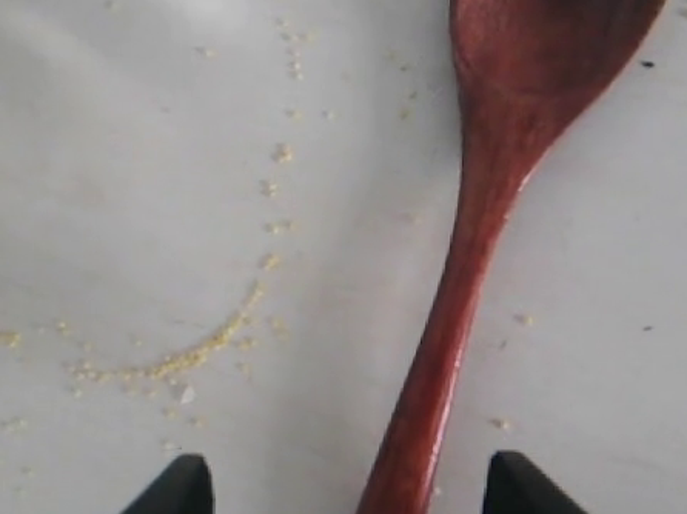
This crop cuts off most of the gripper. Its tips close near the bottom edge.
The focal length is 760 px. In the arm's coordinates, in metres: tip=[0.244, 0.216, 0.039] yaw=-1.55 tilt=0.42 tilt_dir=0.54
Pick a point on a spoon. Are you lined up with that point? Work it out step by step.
Spoon: pixel (541, 37)
Going straight down, the gripper lands at: (386, 460)
Gap right in the image ≈ 0.029 m
Gap up in the image ≈ 0.087 m
Image right, in the arm's axes = (cos(yaw), sin(yaw)) = (cos(-1.55), sin(-1.55)) = (0.021, -1.000)
Image up, in the arm's axes = (-sin(yaw), cos(yaw)) = (1.000, 0.021)
Move = gap right × image right + gap up × image up = 0.029 × (0.021, -1.000) + 0.087 × (1.000, 0.021) = (0.088, -0.027) m
Goal = tip + move = (0.244, 0.216) + (0.088, -0.027) = (0.332, 0.189) m
Distance to move = √(0.088² + (-0.027)²) = 0.092 m
Lined up (within 0.02 m)? 0.092 ≥ 0.02, so no
